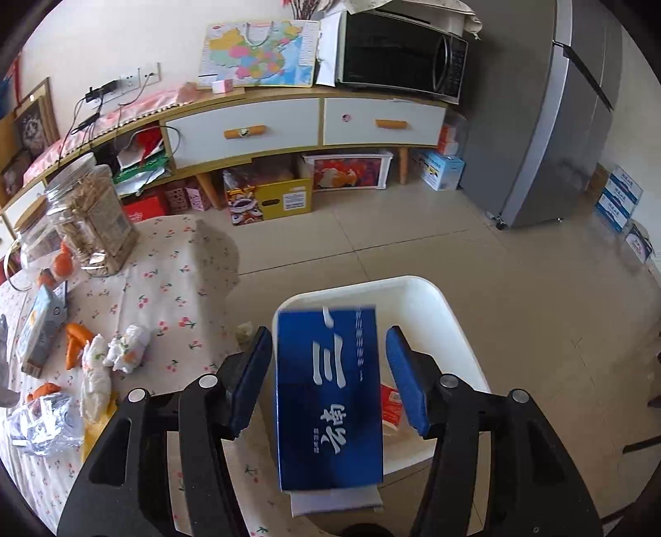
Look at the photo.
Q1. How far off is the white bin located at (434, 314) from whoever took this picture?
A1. About 12.8 inches

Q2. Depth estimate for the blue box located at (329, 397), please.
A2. About 4.8 inches

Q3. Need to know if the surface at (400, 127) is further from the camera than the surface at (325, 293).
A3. Yep

